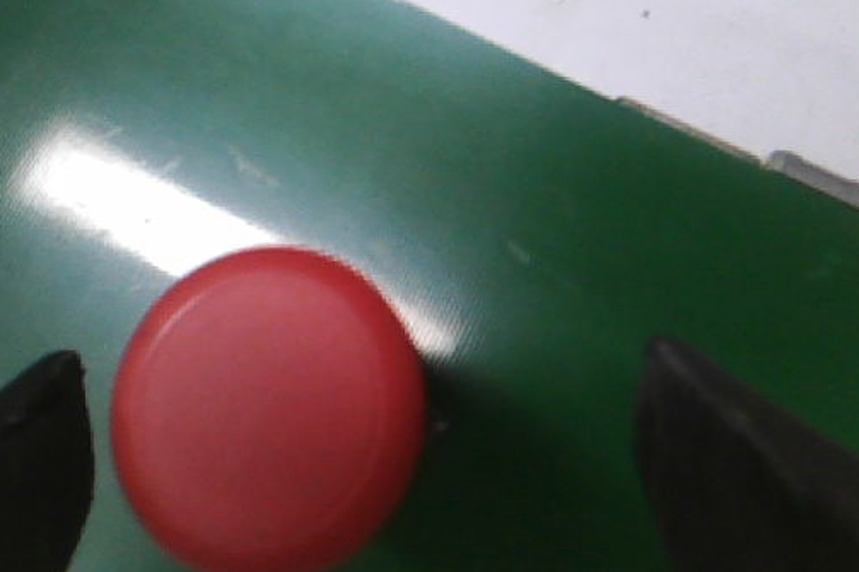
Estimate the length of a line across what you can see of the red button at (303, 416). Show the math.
Actual size ≈ 3.9 cm
Opposite edges: (111, 416), (424, 416)
Apparent size = 424 − 111 = 313 px
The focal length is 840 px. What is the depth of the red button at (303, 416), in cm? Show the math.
Distance = focal length × actual size ÷ apparent size = 840 × 3.9 ÷ 313 = 10.5 cm
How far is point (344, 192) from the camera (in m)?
0.183
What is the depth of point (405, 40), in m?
0.191
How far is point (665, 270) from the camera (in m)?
0.174
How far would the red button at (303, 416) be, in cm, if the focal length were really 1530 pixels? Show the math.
Distance = focal length × actual size ÷ apparent size = 1530 × 3.9 ÷ 313 = 19.1 cm
